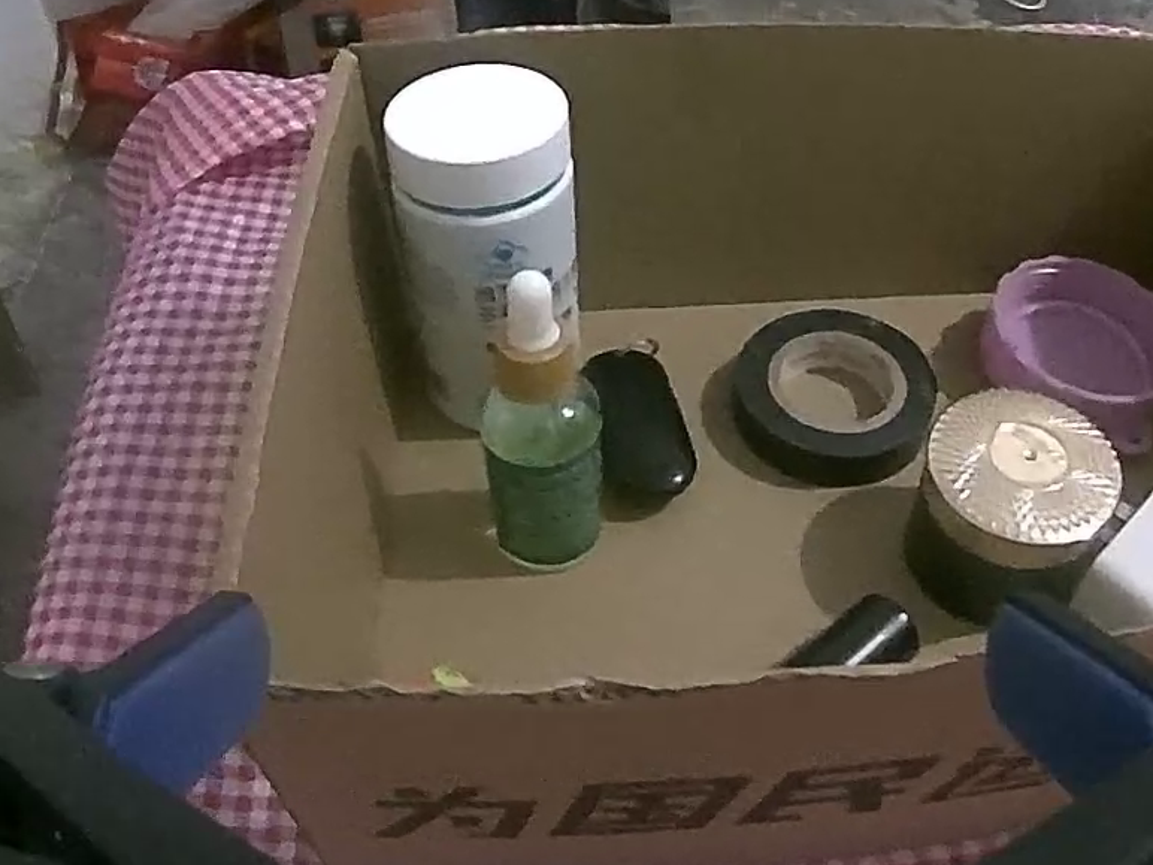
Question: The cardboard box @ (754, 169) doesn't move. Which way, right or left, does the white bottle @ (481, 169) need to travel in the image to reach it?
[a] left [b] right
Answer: b

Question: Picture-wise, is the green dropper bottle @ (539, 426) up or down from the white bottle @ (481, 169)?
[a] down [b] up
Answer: a

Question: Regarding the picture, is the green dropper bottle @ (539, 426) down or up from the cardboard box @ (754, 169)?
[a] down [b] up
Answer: a

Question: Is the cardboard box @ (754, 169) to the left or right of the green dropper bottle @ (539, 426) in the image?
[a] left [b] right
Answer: b

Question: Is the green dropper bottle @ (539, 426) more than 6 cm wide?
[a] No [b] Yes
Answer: a

